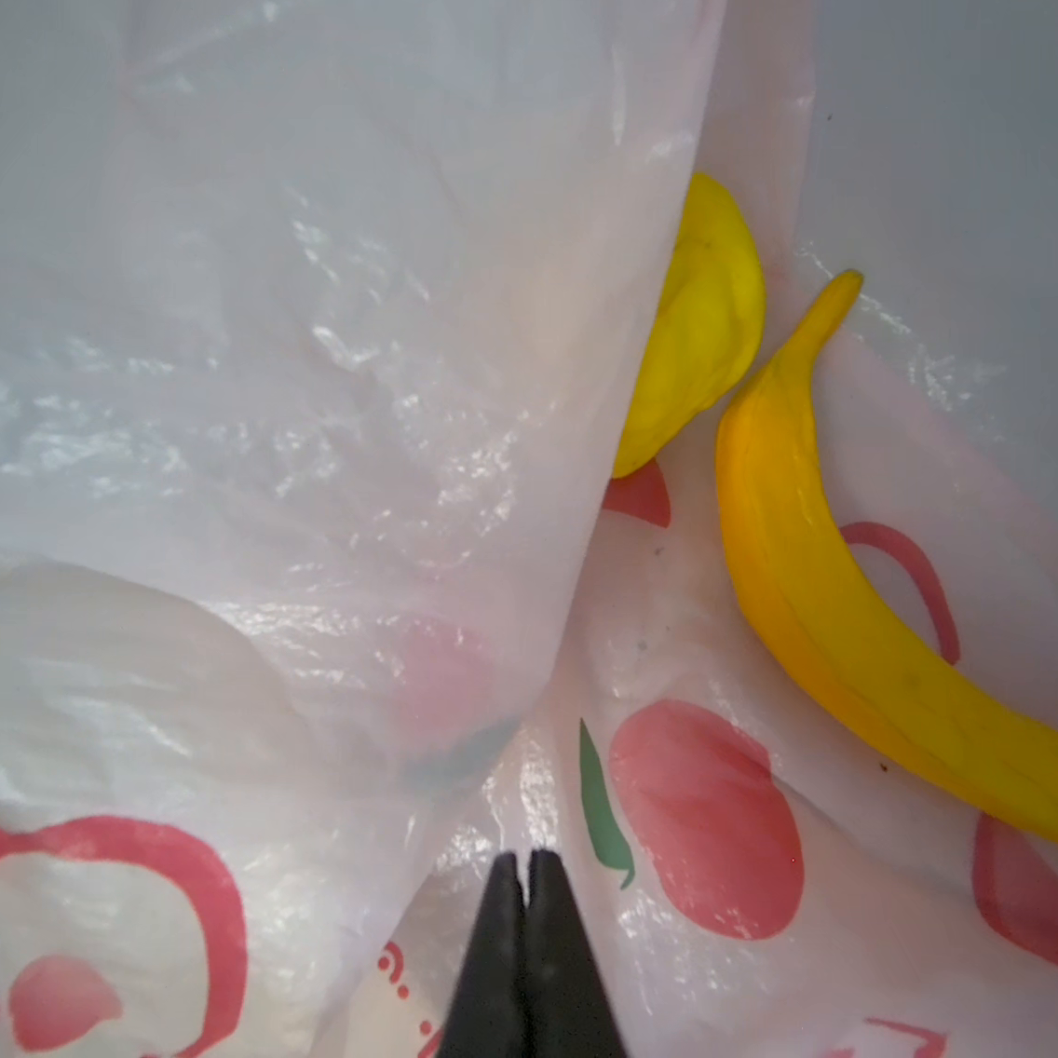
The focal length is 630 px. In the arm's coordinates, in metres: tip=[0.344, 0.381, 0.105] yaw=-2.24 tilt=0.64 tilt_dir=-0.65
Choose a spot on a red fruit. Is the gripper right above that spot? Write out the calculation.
Red fruit: pixel (705, 807)
Going straight down, the gripper lands at: (516, 770)
Error right in the image ≈ 0.053 m
Error up in the image ≈ -0.010 m
Image right, in the arm's axes = (cos(yaw), sin(yaw)) = (cos(-2.24), sin(-2.24)) = (-0.620, -0.784)
Image up, in the arm's axes = (-sin(yaw), cos(yaw)) = (0.784, -0.620)
Move = error right × image right + error up × image up = 0.053 × (-0.620, -0.784) + (-0.010) × (0.784, -0.620) = (-0.041, -0.035) m
Target = tip + move = (0.344, 0.381) + (-0.041, -0.035) = (0.303, 0.346) m
Length of the move = √((-0.041)² + (-0.035)²) = 0.054 m
Lined up (within 0.02 m)? 0.054 ≥ 0.02, so no
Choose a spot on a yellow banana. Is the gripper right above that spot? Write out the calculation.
Yellow banana: pixel (1053, 784)
Going straight down, the gripper lands at: (516, 770)
Error right in the image ≈ 0.140 m
Error up in the image ≈ -0.001 m
Image right, in the arm's axes = (cos(yaw), sin(yaw)) = (cos(-2.24), sin(-2.24)) = (-0.620, -0.784)
Image up, in the arm's axes = (-sin(yaw), cos(yaw)) = (0.784, -0.620)
Move = error right × image right + error up × image up = 0.140 × (-0.620, -0.784) + (-0.001) × (0.784, -0.620) = (-0.088, -0.109) m
Target = tip + move = (0.344, 0.381) + (-0.088, -0.109) = (0.256, 0.272) m
Length of the move = √((-0.088)² + (-0.109)²) = 0.140 m
Lined up (within 0.02 m)? 0.140 ≥ 0.02, so no
